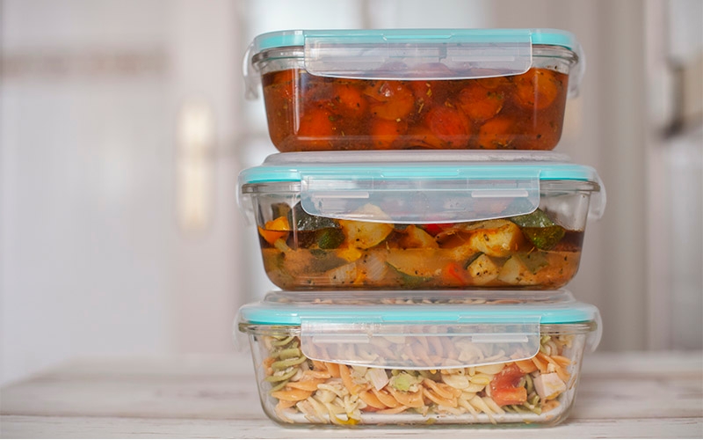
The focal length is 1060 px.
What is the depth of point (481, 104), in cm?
60.6
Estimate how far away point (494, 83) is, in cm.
60.6
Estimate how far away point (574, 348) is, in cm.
58.8
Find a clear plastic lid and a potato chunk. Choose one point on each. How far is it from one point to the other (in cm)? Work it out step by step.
Clear plastic lid: at (423, 182), depth ≈ 60.0 cm
Potato chunk: at (366, 228), depth ≈ 59.7 cm
Offset across the image ≈ 4.1 cm
Depth offset = 60.0 - 59.7 = 0.3 cm
Total distance = sqrt(offset across the image^2 + depth offset^2) = sqrt(4.1^2 + 0.3^2) = 4.1 cm
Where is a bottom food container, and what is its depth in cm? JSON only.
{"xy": [419, 356], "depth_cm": 58.0}
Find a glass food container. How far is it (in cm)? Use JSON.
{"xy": [421, 219], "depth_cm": 59.8}
